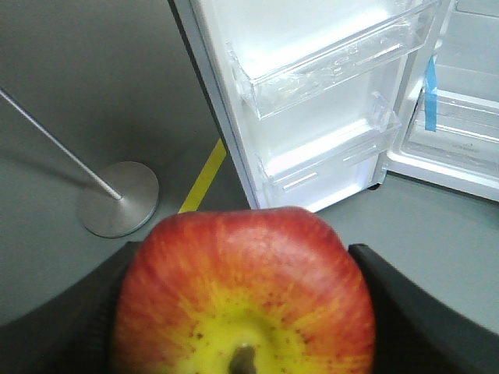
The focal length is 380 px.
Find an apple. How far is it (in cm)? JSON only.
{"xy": [243, 289], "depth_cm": 8.8}
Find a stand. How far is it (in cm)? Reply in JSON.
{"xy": [119, 199], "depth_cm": 129.8}
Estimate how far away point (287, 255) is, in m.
0.091
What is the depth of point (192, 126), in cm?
144.5
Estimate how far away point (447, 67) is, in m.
1.219
